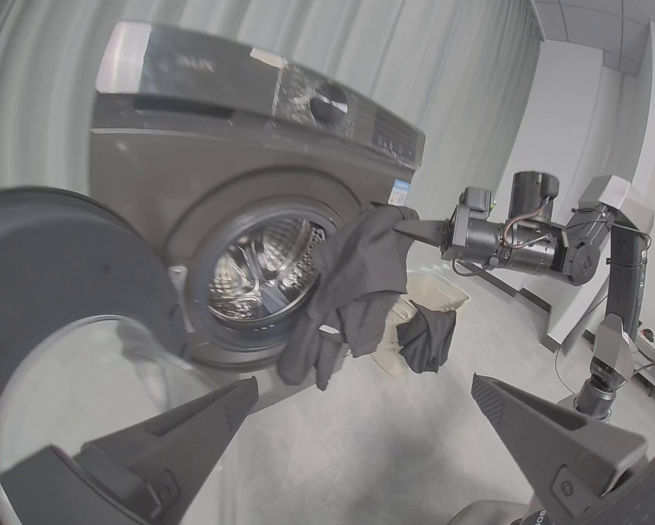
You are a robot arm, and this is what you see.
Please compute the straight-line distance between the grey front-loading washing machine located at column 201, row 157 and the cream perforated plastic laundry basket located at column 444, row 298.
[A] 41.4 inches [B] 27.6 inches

[A]

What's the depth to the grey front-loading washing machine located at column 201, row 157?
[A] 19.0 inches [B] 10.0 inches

[B]

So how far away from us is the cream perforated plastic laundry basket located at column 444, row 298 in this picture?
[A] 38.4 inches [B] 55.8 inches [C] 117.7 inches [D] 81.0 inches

[A]

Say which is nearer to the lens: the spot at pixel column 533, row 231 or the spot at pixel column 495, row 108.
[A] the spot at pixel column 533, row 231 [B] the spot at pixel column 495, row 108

[A]

